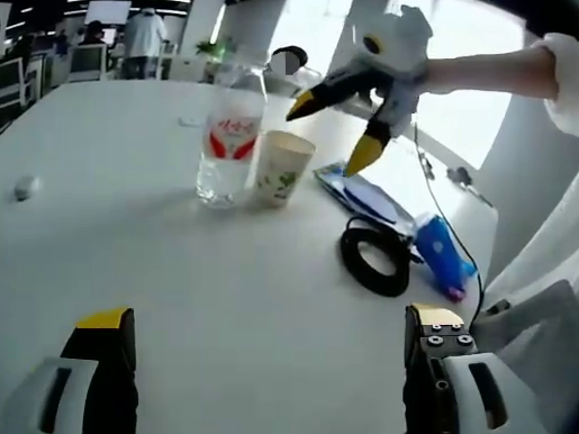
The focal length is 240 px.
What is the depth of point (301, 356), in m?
0.15
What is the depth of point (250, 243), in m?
0.24
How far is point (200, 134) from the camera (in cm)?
43.9
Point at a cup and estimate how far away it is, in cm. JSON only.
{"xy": [286, 152], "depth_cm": 25.8}
